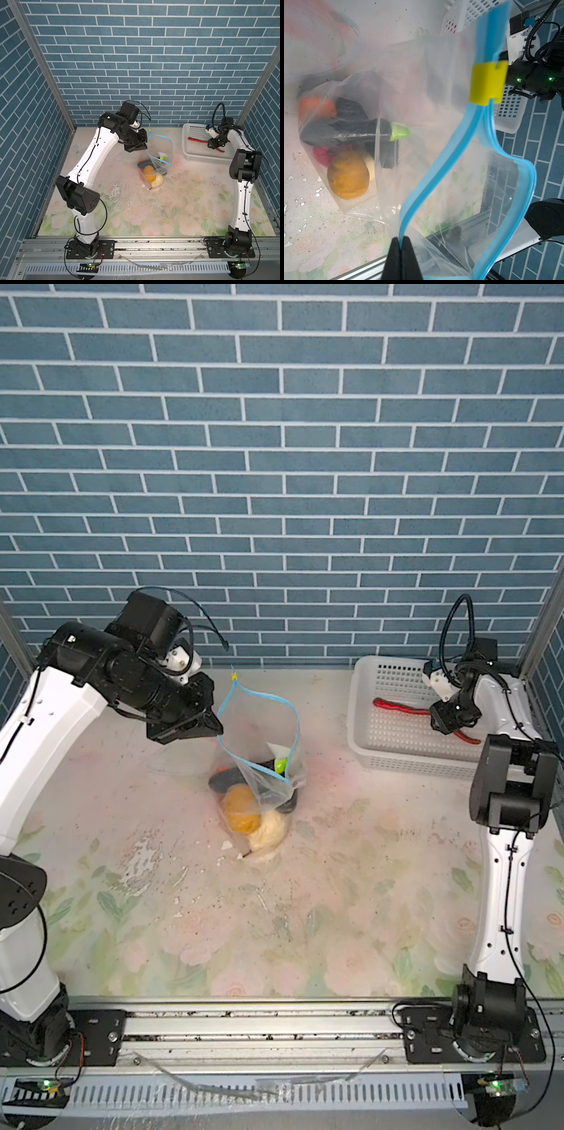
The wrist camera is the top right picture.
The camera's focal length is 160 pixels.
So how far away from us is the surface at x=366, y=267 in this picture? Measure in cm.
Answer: 38.7 centimetres
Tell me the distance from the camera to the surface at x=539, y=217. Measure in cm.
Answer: 34.9 centimetres
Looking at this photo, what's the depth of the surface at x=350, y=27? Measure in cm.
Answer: 29.5 centimetres
